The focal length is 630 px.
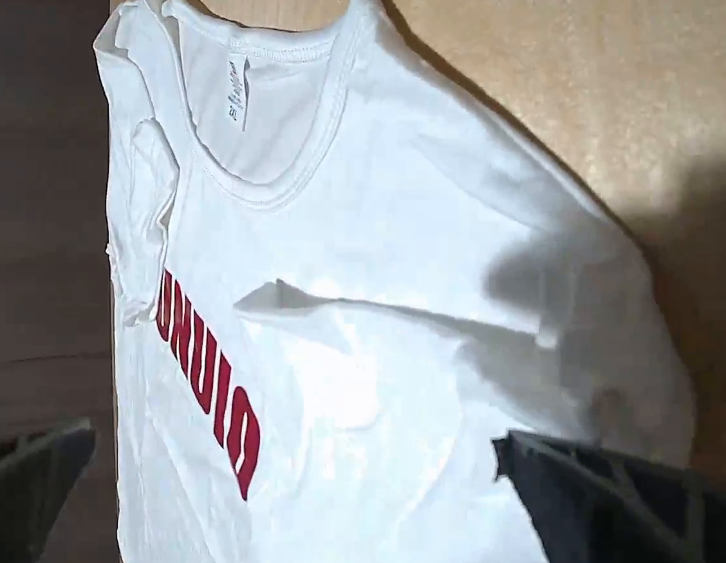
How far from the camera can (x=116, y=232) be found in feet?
1.59

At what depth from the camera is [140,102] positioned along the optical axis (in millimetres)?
406

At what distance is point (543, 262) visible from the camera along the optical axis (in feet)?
0.44

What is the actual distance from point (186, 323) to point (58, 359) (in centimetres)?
97.2

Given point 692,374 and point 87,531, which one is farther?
point 87,531

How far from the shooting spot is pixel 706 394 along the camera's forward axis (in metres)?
0.11

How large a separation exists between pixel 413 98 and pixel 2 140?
100.7cm

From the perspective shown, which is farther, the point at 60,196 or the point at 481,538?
the point at 60,196

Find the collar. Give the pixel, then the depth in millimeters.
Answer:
[266, 124], 253 millimeters

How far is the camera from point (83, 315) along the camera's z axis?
118.5 cm

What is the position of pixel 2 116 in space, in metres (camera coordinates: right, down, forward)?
(-0.580, -0.267, 0.931)

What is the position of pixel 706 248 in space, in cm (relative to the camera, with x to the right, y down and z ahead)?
(6.1, -0.6, 11.1)

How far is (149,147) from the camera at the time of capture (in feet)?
1.29

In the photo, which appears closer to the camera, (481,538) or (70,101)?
(481,538)

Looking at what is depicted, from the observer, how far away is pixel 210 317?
1.128 feet

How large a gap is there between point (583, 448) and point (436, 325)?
7.0 centimetres

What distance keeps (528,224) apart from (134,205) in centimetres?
36.1

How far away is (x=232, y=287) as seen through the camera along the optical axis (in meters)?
0.31
